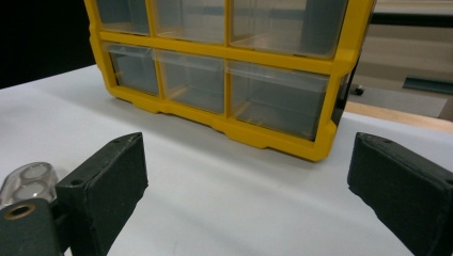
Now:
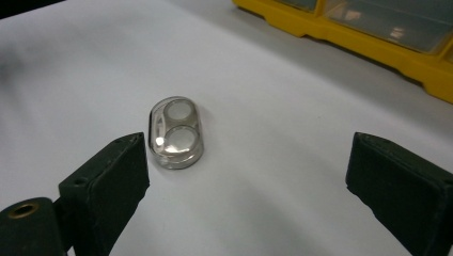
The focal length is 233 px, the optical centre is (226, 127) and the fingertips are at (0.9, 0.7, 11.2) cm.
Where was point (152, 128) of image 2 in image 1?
[4, 188]
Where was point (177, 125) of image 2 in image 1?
[30, 182]
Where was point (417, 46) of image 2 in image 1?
[216, 110]
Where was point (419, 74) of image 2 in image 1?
[220, 127]
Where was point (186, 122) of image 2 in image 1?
[39, 178]
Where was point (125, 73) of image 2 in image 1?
out of view
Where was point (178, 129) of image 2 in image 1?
[29, 185]
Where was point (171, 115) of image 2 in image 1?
[27, 176]
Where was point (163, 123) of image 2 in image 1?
[18, 182]
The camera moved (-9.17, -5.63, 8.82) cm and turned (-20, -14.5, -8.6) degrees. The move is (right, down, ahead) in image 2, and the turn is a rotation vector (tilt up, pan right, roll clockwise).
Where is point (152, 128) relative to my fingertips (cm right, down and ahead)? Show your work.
Same point in image 1: (4, 188)
Lens distortion: small
With the camera's turn undone = (4, 188) rotated by (20, 14.5, 8.6) degrees = (97, 78)
Parallax in x = 97 - 152 = -55 px
Pixels from centre = 97 - 226 = -129 px
Depth = (focal length · move right - pixels from centre · move ahead) / parallax = (233 · (-9.17) - (-129) · 8.82) / (-55) = (-2136.61 - (-1137.78)) / (-55) = -998.83 / (-55) = 18.2 cm
Right of the camera = (x - centre x) · depth / focal length = (152 - 226) · 18.2 / 233 = -5.8 cm
Down from the camera = (y - centre y) · depth / focal length = (128 - 127) · 18.2 / 233 = 0.1 cm
Offset = (right, down, depth) - fingertips = (-5.8, 0.1, 18.2) - (0.9, 0.7, 11.2) = (-6.7, -0.6, 7.0) cm
If I closed now, would that point be between the fingertips? no
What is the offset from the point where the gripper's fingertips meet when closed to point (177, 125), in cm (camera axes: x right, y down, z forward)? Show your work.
Same point in image 1: (30, 182)
Lens distortion: small
With the camera's turn undone = (30, 182) rotated by (20, 14.5, 8.6) degrees = (115, 76)
Parallax in x = 115 - 177 = -62 px
Pixels from centre = 115 - 226 = -111 px
Depth = (focal length · move right - pixels from centre · move ahead) / parallax = (233 · (-9.17) - (-111) · 8.82) / (-62) = (-2136.61 - (-979.02)) / (-62) = -1157.59 / (-62) = 18.7 cm
Right of the camera = (x - centre x) · depth / focal length = (177 - 226) · 18.7 / 233 = -3.9 cm
Down from the camera = (y - centre y) · depth / focal length = (125 - 127) · 18.7 / 233 = -0.2 cm
Offset = (right, down, depth) - fingertips = (-3.9, -0.2, 18.7) - (0.9, 0.7, 11.2) = (-4.8, -0.9, 7.5) cm
If I closed now, would that point be between the fingertips? no
